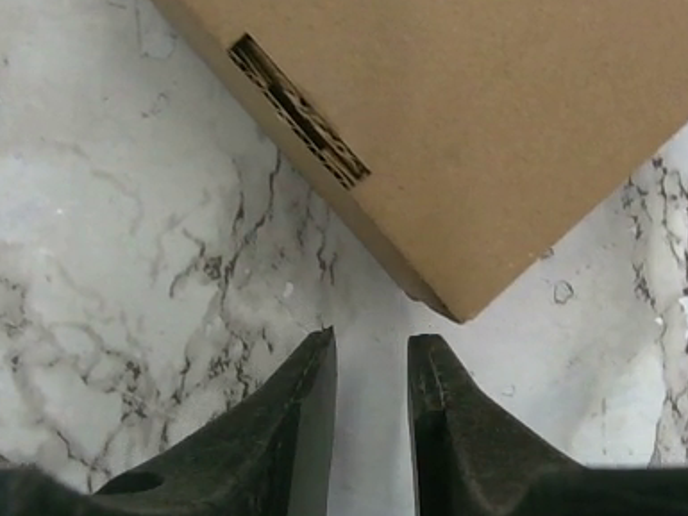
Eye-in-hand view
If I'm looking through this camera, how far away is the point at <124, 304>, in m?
0.167 m.
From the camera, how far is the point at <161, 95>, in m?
0.164 m.
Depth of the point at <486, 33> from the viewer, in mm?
117 mm.
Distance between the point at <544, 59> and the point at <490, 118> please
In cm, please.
1.4 cm.
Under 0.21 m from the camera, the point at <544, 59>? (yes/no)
Yes.
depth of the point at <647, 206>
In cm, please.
17.6 cm.
